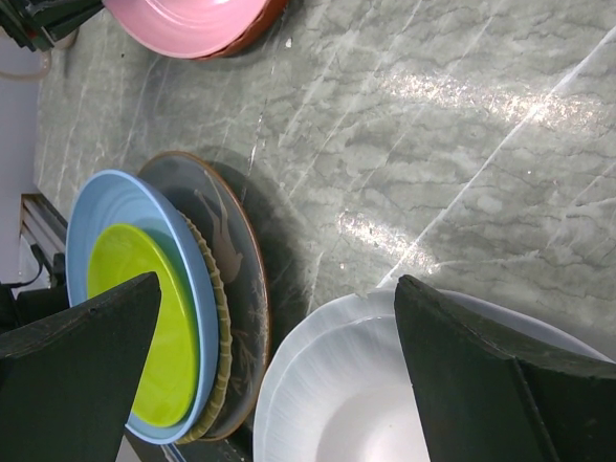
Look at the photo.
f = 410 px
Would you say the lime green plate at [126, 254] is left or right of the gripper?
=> left
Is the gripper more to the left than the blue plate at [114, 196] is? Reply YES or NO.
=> NO
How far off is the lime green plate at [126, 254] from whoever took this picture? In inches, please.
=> 12.1
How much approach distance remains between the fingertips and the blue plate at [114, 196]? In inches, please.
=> 5.5
